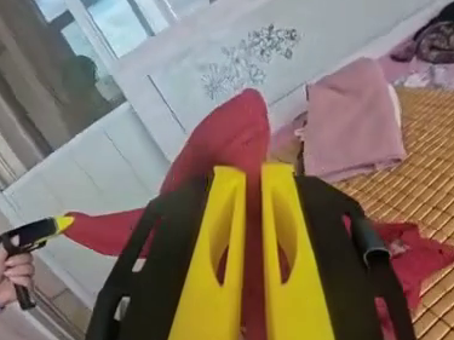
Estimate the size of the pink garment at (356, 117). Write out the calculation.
Real size ≈ 23.8 cm
Edge pixels: (304, 131), (397, 107)
Apparent size = sqrt((397 - 304)^2 + (131 - 107)^2) = 96 px
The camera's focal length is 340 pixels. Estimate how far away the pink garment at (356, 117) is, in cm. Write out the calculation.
Depth = focal length * real size / apparent size = 340 * 23.8 / 96 = 84.3 cm
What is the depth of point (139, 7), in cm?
116.5
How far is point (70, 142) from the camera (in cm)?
124.3
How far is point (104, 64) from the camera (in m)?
1.205
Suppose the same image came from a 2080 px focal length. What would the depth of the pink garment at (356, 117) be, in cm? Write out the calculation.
Depth = focal length * real size / apparent size = 2080 * 23.8 / 96 = 515.7 cm
